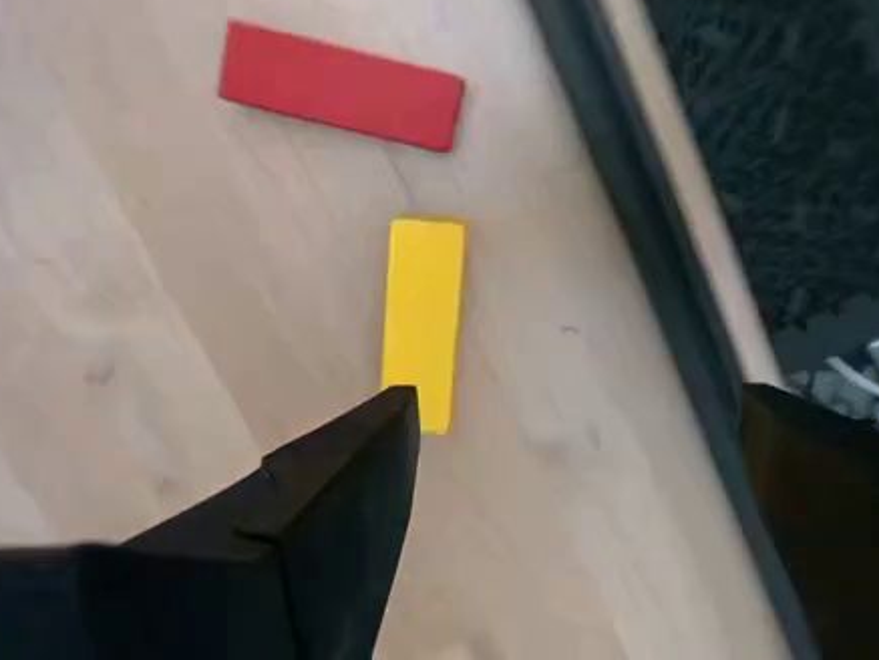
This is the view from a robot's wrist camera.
[INFO] the red block at x=340, y=85 lateral offset from jaws: Left: 7 cm.
[INFO] the yellow block at x=425, y=318 lateral displacement relative to the gripper: Left: 4 cm.
[INFO] the red block at x=340, y=85 vertical offset from gripper line, gripper frame: Up: 5 cm.
[INFO] fingertips to the yellow block at x=425, y=318 along approach axis: 12 cm.
